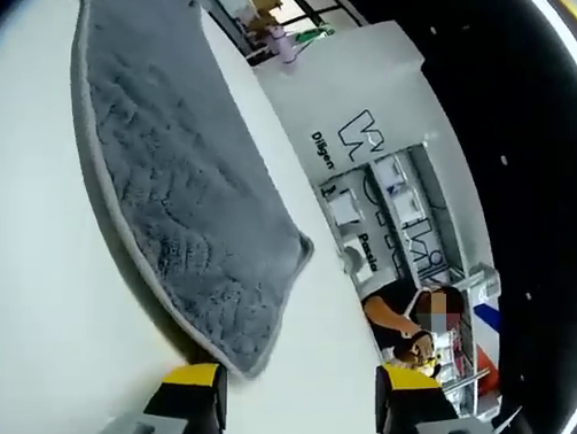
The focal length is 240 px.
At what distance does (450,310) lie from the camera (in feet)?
3.921

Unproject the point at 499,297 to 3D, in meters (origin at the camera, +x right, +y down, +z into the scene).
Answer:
(3.435, 1.173, 2.647)

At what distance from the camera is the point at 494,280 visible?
7.191 ft

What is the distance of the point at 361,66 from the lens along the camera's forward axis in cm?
255.8

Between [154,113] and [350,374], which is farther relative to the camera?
[350,374]

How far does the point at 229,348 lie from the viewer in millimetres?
122

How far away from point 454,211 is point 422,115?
136.6 centimetres

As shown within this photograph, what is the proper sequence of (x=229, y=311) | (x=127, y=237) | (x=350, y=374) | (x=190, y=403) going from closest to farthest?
(x=190, y=403) → (x=127, y=237) → (x=229, y=311) → (x=350, y=374)

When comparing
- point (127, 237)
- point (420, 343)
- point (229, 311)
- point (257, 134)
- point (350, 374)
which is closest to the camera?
point (127, 237)

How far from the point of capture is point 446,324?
1.203 metres

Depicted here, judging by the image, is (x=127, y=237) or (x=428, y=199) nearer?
(x=127, y=237)

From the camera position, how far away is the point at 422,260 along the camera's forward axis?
298.0 cm

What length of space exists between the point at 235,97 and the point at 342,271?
0.649m

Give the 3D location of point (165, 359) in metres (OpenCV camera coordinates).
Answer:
(-0.057, 0.062, 0.085)

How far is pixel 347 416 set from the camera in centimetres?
23.8

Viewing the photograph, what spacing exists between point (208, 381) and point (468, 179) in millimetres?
3620

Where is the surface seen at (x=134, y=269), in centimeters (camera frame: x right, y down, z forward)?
(-7.4, 2.2, 9.7)

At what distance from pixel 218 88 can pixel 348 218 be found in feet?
7.593

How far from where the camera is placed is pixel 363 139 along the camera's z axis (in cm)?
283.2

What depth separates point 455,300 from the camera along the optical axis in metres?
1.197

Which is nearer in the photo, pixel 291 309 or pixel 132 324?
pixel 132 324

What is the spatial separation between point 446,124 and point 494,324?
11.461 ft

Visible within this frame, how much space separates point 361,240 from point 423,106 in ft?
6.651
